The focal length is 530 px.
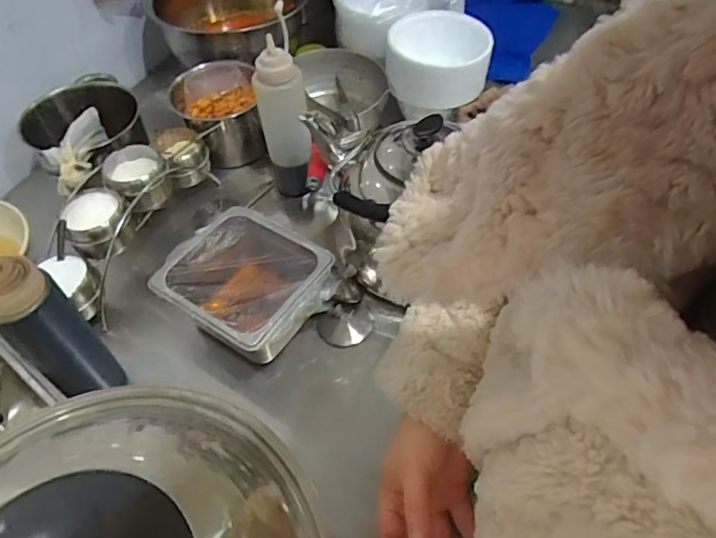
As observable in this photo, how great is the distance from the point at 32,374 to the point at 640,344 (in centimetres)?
59.8

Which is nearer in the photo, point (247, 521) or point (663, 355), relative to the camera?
point (663, 355)

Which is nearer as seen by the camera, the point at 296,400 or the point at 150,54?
the point at 296,400

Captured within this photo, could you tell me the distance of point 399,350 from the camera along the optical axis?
0.437m

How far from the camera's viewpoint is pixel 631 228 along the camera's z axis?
0.189 meters

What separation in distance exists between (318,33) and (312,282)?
76.6cm

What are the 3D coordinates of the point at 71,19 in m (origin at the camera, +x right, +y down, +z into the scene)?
(-0.532, -0.463, 0.979)

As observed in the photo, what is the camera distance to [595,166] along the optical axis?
192 mm

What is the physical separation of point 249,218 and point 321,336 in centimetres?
18.4

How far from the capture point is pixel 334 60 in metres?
0.958

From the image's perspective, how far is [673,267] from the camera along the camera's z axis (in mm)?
189

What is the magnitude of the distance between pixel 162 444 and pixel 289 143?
50.0 cm

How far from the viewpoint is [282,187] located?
866mm

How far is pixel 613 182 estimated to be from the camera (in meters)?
0.187

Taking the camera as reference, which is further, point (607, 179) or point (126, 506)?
point (126, 506)

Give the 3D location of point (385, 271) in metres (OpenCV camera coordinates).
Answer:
(0.014, 0.001, 0.269)

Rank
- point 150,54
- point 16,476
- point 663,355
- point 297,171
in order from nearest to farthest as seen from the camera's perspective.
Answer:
point 663,355, point 16,476, point 297,171, point 150,54

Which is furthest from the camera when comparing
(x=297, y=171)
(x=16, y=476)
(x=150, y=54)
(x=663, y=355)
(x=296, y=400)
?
(x=150, y=54)

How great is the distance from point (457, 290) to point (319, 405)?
43.1cm

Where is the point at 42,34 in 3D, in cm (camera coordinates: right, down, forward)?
(-58.7, -43.6, 97.9)

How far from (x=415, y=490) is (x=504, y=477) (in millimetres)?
125

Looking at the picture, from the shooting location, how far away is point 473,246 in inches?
8.97

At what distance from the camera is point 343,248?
771 millimetres
